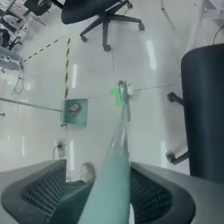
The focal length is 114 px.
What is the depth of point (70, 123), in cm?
104.5
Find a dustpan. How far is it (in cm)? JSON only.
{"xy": [75, 110], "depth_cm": 104.7}
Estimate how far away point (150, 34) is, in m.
0.845
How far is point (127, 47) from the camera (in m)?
0.932
